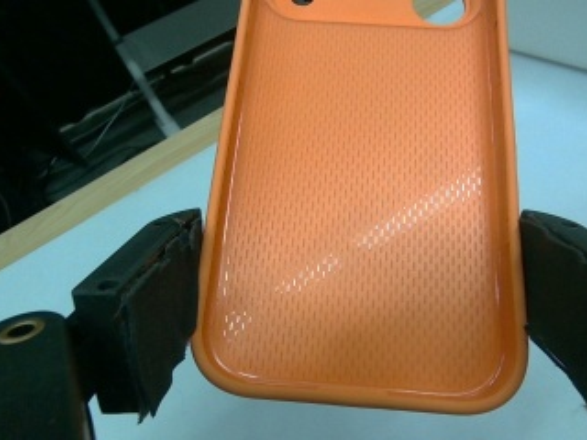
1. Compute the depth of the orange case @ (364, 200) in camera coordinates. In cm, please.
9.7
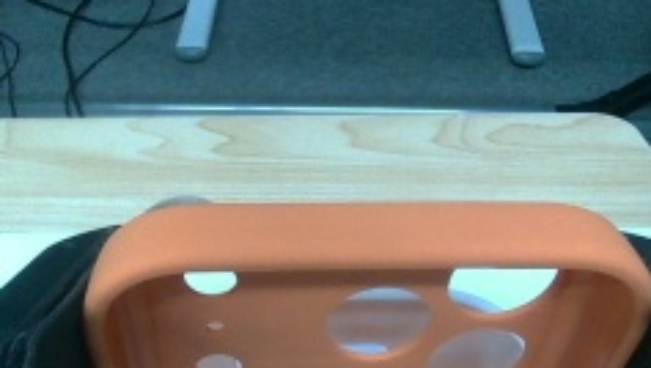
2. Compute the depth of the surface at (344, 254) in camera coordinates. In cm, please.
6.9
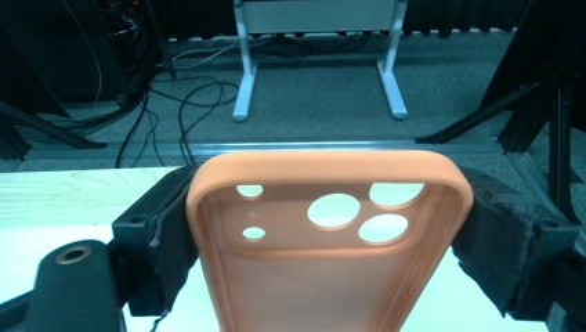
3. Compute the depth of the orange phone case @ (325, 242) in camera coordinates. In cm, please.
9.3
